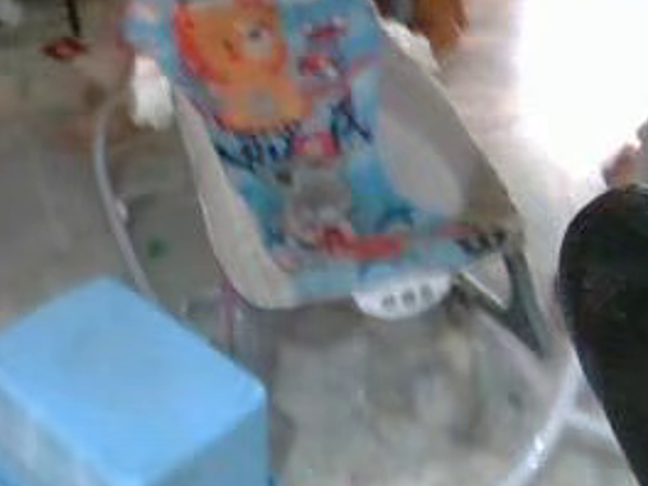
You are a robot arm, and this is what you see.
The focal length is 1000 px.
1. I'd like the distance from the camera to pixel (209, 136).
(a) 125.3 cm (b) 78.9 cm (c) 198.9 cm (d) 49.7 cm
a
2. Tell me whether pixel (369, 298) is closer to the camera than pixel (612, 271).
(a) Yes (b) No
b
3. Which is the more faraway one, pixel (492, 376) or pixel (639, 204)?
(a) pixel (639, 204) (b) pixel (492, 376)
b
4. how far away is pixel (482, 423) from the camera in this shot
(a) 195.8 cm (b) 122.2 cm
b
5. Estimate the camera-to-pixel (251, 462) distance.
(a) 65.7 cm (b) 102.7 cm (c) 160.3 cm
b
